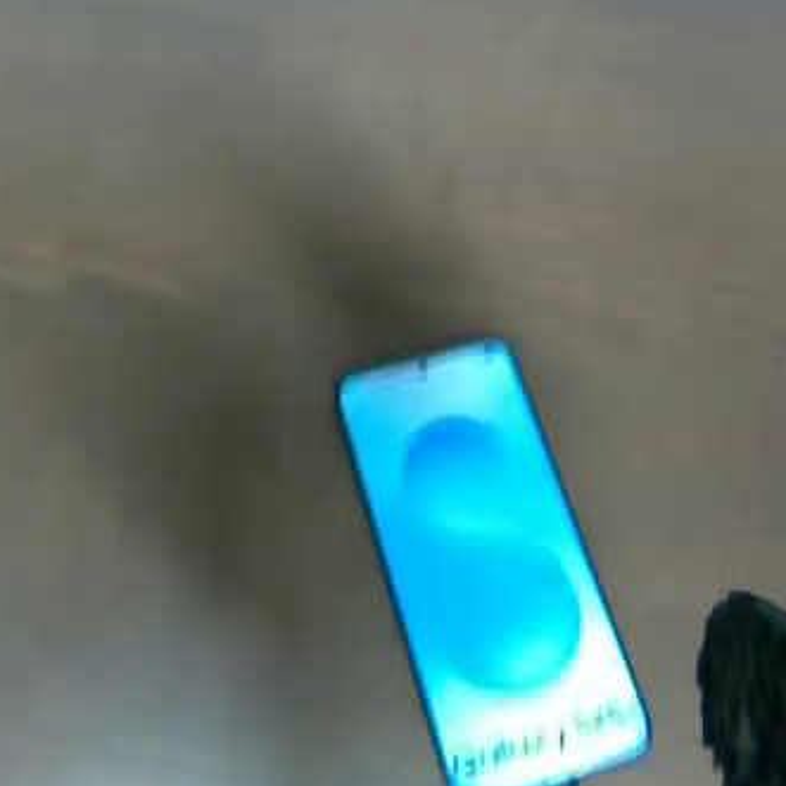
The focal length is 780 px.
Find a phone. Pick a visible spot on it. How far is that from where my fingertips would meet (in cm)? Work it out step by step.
Where the fingertips would meet: pixel (331, 639), depth ≈ 9.5 cm
Phone: pixel (514, 647), depth ≈ 27.1 cm
Forward = object depth − fingertip depth = 27.1 − 9.5 = 17.6 cm
Right of the fingertips ≈ 6.2 cm
Down from the fingertips ≈ 6.5 cm
Total distance = √(forward² + right² + down²) = √(17.6² + 6.2² + 6.5²) = 19.8 cm
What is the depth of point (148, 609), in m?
0.277
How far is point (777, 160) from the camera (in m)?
0.370
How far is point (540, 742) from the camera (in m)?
0.261
